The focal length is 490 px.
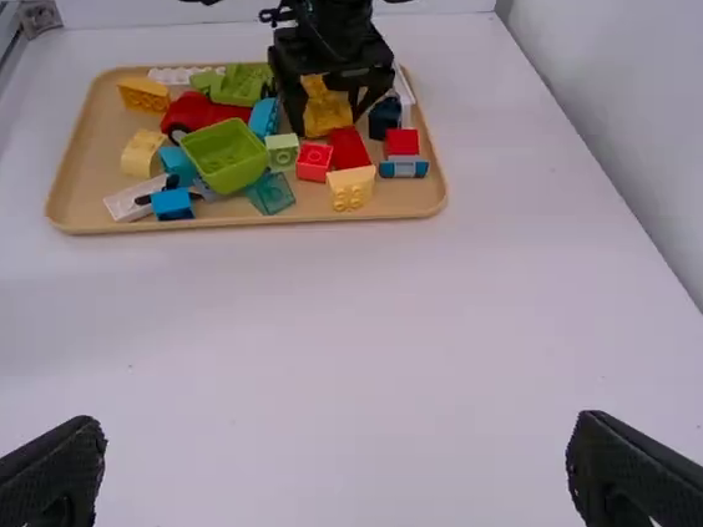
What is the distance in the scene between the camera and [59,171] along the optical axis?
1.531ft

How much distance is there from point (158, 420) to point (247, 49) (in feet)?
1.648

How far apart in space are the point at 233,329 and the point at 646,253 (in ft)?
1.252

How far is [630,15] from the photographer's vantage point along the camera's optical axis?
1.664ft

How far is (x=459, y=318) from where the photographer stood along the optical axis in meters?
0.404

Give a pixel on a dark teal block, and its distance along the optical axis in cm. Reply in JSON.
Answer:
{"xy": [269, 196], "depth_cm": 46.1}

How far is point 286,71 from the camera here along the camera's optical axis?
0.465 m

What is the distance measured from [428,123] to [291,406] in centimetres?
36.4

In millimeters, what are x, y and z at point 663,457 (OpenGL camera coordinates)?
(46, -29, -73)

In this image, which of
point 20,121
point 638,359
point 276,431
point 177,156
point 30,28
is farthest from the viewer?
point 30,28

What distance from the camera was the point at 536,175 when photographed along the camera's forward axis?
0.519 m

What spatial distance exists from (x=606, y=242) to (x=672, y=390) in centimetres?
14.8

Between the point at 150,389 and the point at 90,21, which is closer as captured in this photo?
the point at 150,389

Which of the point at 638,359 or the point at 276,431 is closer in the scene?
the point at 276,431

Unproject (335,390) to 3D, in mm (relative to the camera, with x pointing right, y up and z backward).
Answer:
(-12, -93, -359)

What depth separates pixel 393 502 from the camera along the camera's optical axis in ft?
1.032

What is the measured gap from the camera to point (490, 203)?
489 mm

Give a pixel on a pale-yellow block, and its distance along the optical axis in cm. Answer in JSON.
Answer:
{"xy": [350, 187], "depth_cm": 45.0}

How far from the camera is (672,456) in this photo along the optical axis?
2.88 inches
